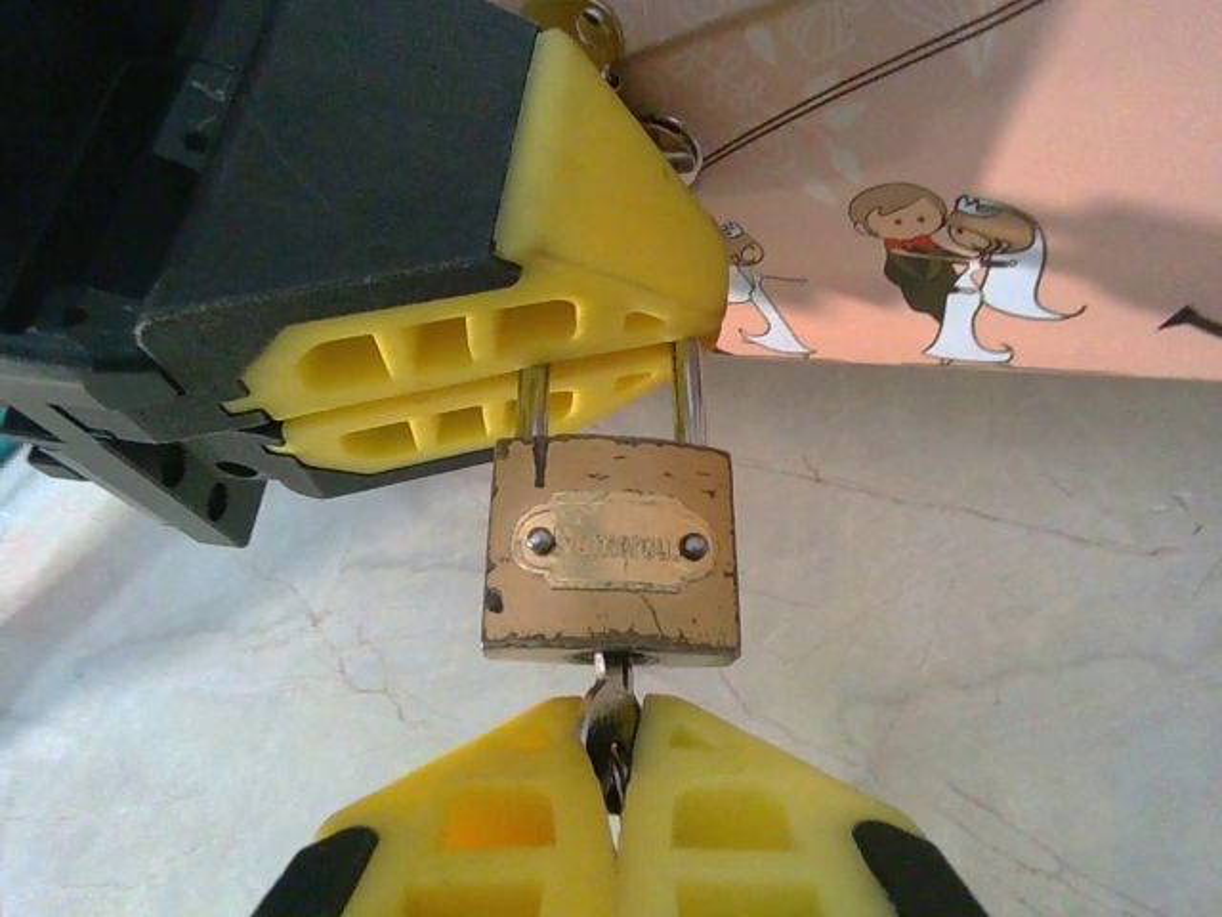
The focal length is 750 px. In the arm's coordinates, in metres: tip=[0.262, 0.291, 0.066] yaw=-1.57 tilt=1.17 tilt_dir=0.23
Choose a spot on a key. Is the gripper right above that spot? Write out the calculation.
Key: at (611, 711)
Where the gripper would land: (614, 744)
Error right in the image ≈ 0.005 m
Error up in the image ≈ 0.000 m
Image right, in the arm's axes = (cos(yaw), sin(yaw)) = (cos(-1.57), sin(-1.57)) = (0.001, -1.000)
Image up, in the arm's axes = (-sin(yaw), cos(yaw)) = (1.000, 0.001)
Move = error right × image right + error up × image up = 0.005 × (0.001, -1.000) + 0.000 × (1.000, 0.001) = (0.000, -0.005) m
New position = tip + move = (0.262, 0.291) + (0.000, -0.005) = (0.262, 0.286) m
Distance to move = √(0.000² + (-0.005)²) = 0.005 m
Lined up (within 0.02 m)? 0.005 < 0.02, so yes
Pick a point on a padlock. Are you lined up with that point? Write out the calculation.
Padlock: at (611, 551)
Where the gripper would land: (614, 744)
Error right in the image ≈ 0.010 m
Error up in the image ≈ 0.015 m
Image right, in the arm's axes = (cos(yaw), sin(yaw)) = (cos(-1.57), sin(-1.57)) = (0.001, -1.000)
Image up, in the arm's axes = (-sin(yaw), cos(yaw)) = (1.000, 0.001)
Move = error right × image right + error up × image up = 0.010 × (0.001, -1.000) + 0.015 × (1.000, 0.001) = (0.015, -0.010) m
New position = tip + move = (0.262, 0.291) + (0.015, -0.010) = (0.277, 0.281) m
Distance to move = √(0.015² + (-0.010)²) = 0.018 m
Lined up (within 0.02 m)? 0.018 < 0.02, so yes
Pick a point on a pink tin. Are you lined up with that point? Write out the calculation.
Pink tin: at (993, 172)
Where the gripper would land: (614, 744)
Error right in the image ≈ 0.063 m
Error up in the image ≈ 0.060 m
Image right, in the arm's axes = (cos(yaw), sin(yaw)) = (cos(-1.57), sin(-1.57)) = (0.001, -1.000)
Image up, in the arm's axes = (-sin(yaw), cos(yaw)) = (1.000, 0.001)
Move = error right × image right + error up × image up = 0.063 × (0.001, -1.000) + 0.060 × (1.000, 0.001) = (0.060, -0.063) m
New position = tip + move = (0.262, 0.291) + (0.060, -0.063) = (0.322, 0.228) m
Distance to move = √(0.060² + (-0.063)²) = 0.087 m
Lined up (within 0.02 m)? 0.087 ≥ 0.02, so no
